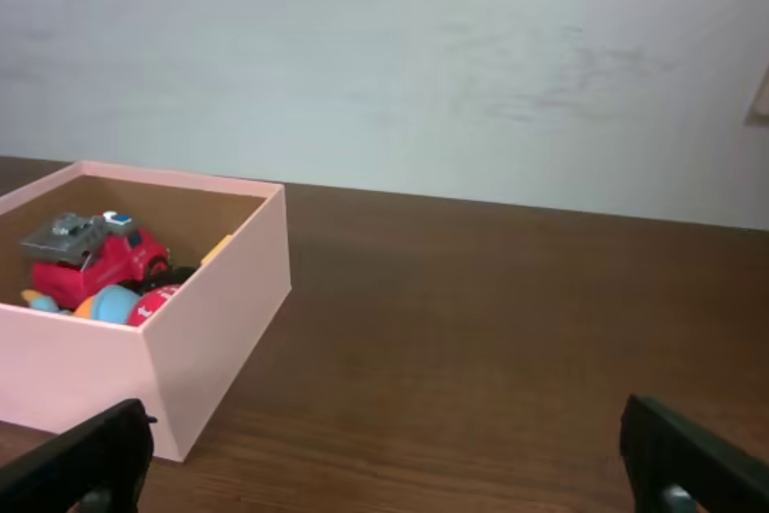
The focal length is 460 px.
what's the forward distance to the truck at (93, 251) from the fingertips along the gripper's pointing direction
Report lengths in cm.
Approx. 23.9 cm.
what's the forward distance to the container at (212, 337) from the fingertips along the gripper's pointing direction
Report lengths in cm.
Approx. 17.0 cm.
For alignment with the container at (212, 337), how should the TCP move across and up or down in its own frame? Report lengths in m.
0.102 m left, 0.096 m down.
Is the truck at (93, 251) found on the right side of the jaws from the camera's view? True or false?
False.
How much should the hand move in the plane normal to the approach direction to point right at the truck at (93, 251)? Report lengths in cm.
21.0 cm left, 6.9 cm down.
